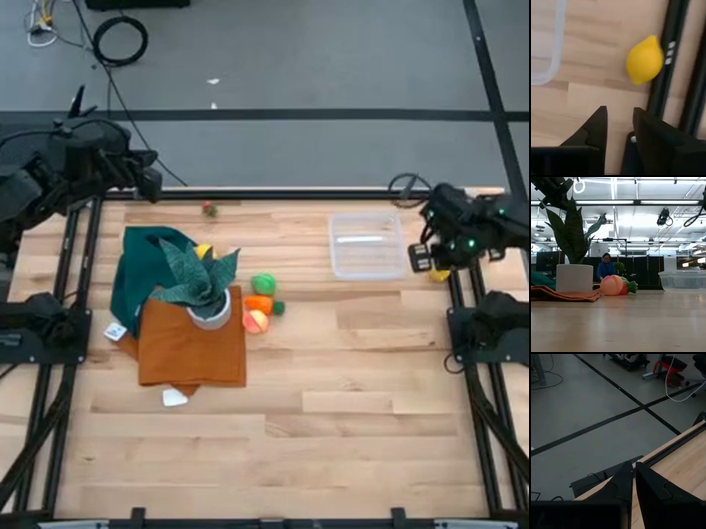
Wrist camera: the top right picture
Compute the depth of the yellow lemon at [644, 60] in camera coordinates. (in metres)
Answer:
0.198m.
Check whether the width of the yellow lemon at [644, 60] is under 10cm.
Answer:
Yes.
